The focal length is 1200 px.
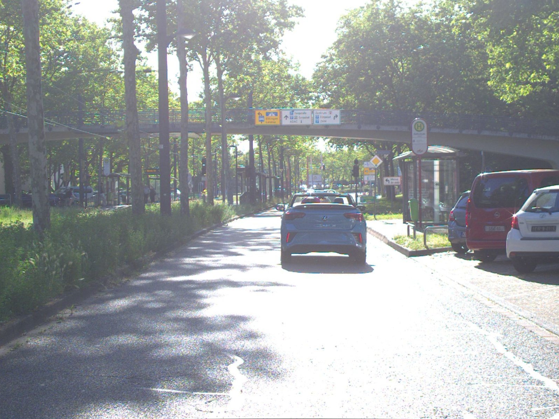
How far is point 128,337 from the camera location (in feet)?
40.5

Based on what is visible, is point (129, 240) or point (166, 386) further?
point (129, 240)

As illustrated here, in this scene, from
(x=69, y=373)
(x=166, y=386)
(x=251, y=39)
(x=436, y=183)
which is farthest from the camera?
(x=251, y=39)

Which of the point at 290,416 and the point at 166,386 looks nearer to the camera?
the point at 290,416

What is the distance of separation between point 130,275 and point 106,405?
1139cm

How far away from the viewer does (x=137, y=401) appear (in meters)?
8.78

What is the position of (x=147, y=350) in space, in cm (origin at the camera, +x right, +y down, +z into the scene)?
(-126, 133, 1137)

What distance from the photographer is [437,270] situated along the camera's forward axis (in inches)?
906

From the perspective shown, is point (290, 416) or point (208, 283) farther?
point (208, 283)

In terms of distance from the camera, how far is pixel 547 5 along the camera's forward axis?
35556 mm

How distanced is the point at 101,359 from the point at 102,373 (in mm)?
943

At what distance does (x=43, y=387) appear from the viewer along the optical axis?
30.4 feet

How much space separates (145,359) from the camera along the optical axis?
11.0 meters

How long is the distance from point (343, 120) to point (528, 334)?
215ft

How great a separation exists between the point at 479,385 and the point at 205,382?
7.14 feet

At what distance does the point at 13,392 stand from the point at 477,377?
3.76 meters

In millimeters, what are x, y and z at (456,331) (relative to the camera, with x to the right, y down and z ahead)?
(1934, 1333, 13104)

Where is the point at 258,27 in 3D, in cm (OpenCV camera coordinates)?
(-98, -822, 5437)

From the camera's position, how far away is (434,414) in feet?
27.5

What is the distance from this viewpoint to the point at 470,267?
2319 cm

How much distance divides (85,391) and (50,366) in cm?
139

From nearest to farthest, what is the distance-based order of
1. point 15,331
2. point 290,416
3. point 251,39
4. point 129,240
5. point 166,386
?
point 290,416
point 166,386
point 15,331
point 129,240
point 251,39

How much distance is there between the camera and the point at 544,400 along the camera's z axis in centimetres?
886
